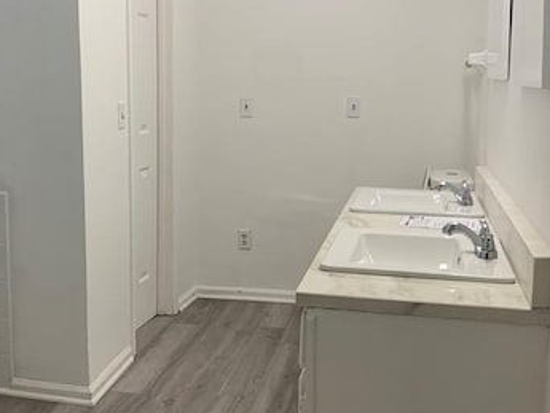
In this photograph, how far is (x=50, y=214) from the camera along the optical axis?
300 cm

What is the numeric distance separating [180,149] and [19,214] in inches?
52.7

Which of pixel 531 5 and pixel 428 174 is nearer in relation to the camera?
pixel 531 5

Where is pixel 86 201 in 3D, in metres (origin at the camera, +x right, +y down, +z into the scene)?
(-0.73, -0.02, 2.99)

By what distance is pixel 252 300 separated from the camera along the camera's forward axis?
452cm

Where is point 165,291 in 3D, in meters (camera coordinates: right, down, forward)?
(-0.60, 0.46, 4.24)

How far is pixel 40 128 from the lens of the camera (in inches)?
116

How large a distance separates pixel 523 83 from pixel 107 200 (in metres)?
1.76

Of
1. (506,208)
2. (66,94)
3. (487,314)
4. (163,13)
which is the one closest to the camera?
(487,314)

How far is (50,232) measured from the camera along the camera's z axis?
3010 millimetres

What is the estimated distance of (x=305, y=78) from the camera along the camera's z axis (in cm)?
429

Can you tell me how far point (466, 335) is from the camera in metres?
1.81

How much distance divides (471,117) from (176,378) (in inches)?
80.3

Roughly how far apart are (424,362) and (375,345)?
0.12 m

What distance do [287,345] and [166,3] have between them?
184cm

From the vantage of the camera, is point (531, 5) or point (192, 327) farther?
point (192, 327)

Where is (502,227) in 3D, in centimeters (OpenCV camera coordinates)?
(68, 6, 238)

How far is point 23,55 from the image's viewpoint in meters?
2.93

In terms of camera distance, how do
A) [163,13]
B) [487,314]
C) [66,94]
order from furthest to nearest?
[163,13]
[66,94]
[487,314]

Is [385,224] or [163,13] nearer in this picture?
[385,224]

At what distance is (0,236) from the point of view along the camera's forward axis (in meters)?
3.06

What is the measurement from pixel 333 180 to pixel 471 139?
0.76 metres

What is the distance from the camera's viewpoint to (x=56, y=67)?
2905 mm
